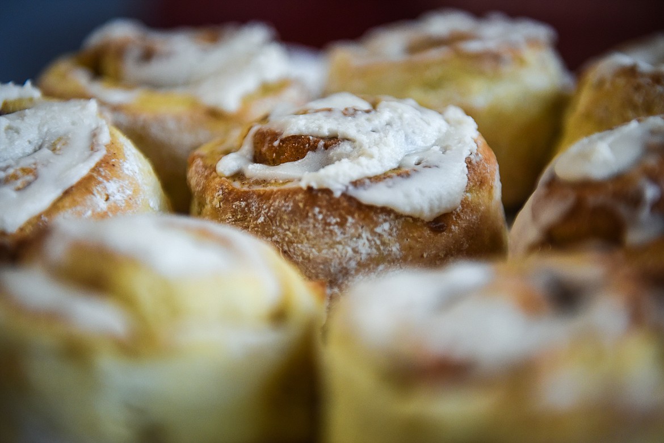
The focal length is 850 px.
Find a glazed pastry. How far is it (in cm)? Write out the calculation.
Pixel: (356, 186)
Edge pixels: (188, 178), (499, 194)
Size in pixels = √((499 - 188)² + (194 - 178)²) = 311 px
Physical size ≈ 8.2 cm
Distance = focal length × physical size / size in pixels = 850 × 8.2 / 311 = 22.4 cm
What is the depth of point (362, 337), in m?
0.155
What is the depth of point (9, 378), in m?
0.168
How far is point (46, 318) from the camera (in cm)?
16.4
